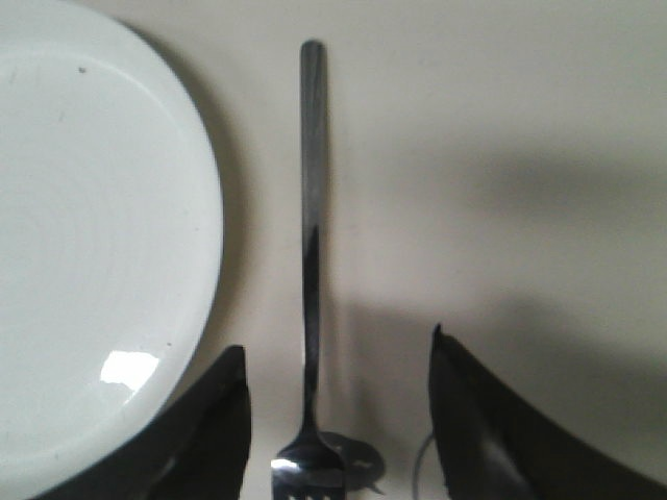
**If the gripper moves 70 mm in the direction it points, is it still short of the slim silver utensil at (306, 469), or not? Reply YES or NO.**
NO

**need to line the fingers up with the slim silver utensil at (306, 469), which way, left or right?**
The slim silver utensil at (306, 469)? left.

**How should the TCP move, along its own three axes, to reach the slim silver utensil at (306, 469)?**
The gripper should go 11 mm left, 57 mm down and 32 mm forward.

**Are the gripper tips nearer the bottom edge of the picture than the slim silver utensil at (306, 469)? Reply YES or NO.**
NO.

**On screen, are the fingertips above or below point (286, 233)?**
The fingertips appear below point (286, 233) in the 2D image.

